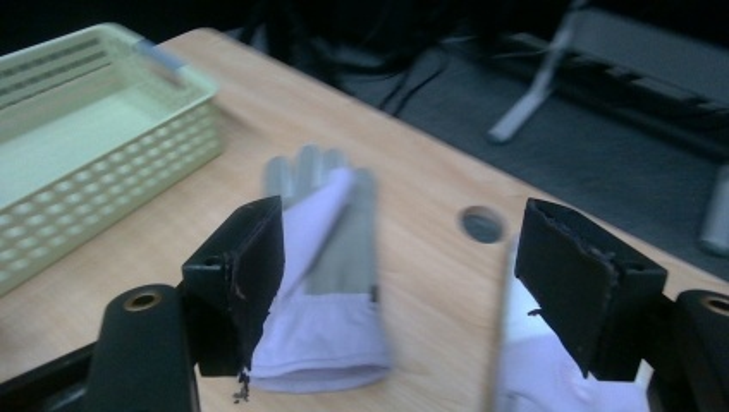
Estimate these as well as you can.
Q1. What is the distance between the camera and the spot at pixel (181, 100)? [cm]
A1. About 42.8 centimetres

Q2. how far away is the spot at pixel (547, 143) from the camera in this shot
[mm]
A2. About 1453 millimetres

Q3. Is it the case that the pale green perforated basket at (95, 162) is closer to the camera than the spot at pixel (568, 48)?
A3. Yes

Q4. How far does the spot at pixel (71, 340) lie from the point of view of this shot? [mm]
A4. About 291 millimetres

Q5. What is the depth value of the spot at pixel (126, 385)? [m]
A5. About 0.047 metres

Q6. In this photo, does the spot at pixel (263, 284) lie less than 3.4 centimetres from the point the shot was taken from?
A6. No

